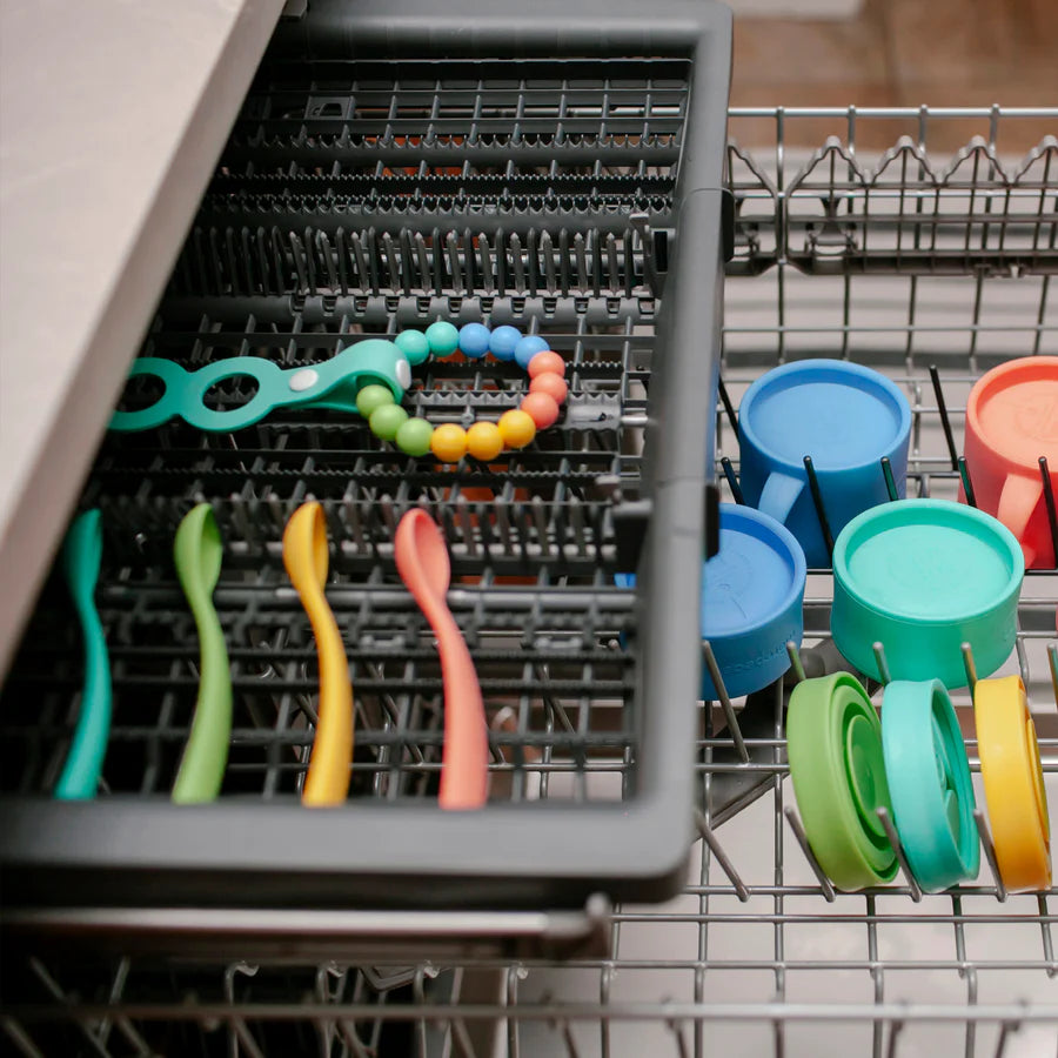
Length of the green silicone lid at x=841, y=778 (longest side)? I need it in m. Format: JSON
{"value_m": 0.085}
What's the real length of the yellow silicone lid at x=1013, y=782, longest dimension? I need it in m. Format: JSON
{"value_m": 0.084}
